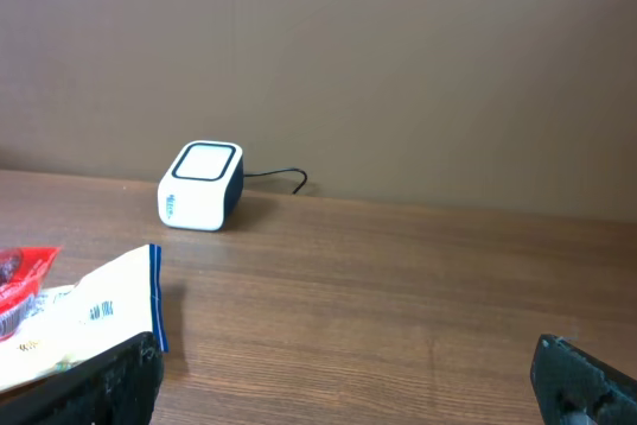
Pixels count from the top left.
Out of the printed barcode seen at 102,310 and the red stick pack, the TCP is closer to the printed barcode.
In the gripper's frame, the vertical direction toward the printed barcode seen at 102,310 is down.
